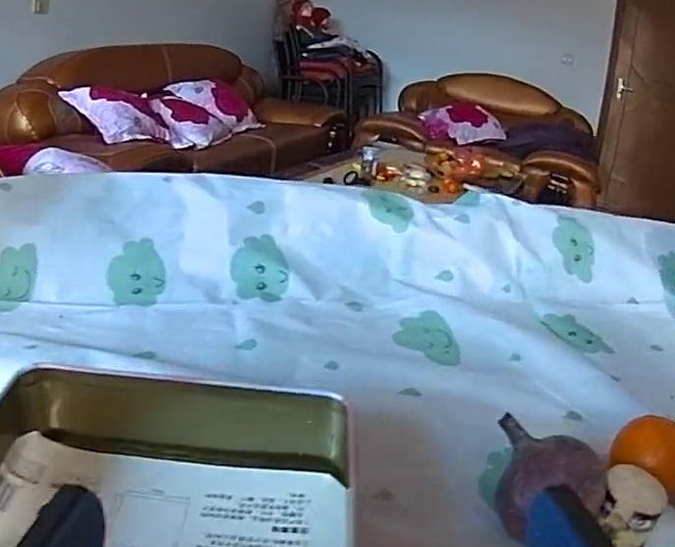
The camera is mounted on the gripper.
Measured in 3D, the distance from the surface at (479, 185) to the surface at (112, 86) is 6.0 feet.
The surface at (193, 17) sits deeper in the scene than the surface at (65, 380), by 11.1 feet.
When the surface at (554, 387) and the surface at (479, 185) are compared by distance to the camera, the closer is the surface at (554, 387).
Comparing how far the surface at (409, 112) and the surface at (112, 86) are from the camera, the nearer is the surface at (112, 86).
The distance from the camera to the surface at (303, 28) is 13.9 feet.
